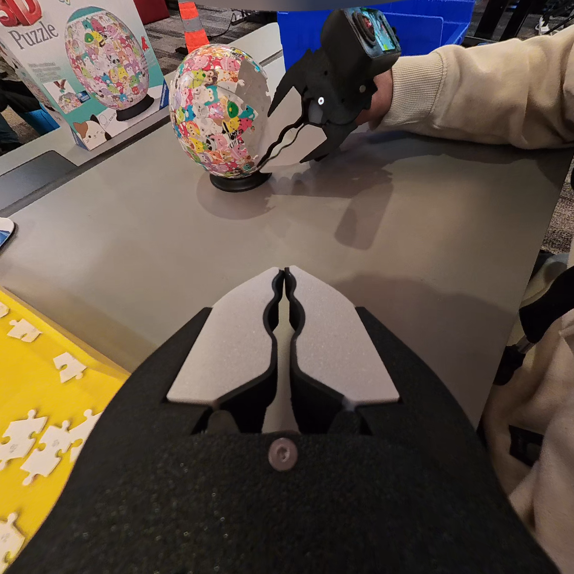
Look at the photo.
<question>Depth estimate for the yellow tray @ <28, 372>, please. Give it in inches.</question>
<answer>approx. 8.6 in</answer>
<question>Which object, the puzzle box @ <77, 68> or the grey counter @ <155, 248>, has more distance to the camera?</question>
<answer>the puzzle box</answer>
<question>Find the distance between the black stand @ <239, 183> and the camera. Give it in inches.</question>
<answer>approx. 12.8 in</answer>
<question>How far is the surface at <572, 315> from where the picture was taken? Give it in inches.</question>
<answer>approx. 7.6 in</answer>
